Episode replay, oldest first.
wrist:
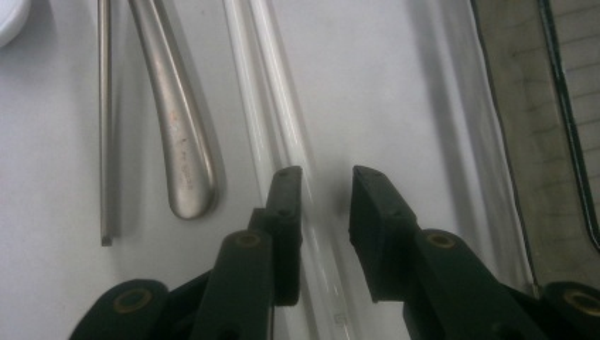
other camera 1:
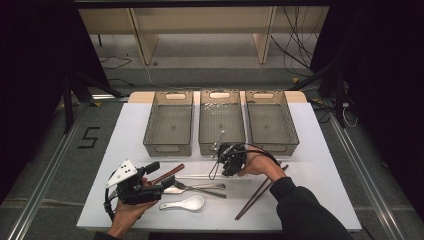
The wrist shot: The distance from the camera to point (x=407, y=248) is 2.7 inches.
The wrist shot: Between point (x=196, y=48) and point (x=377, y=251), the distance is 3.8 inches.
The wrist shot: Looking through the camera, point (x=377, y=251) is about 2.8 inches away.
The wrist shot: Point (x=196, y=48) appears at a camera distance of 4.6 inches.
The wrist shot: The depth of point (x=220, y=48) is 4.6 inches.
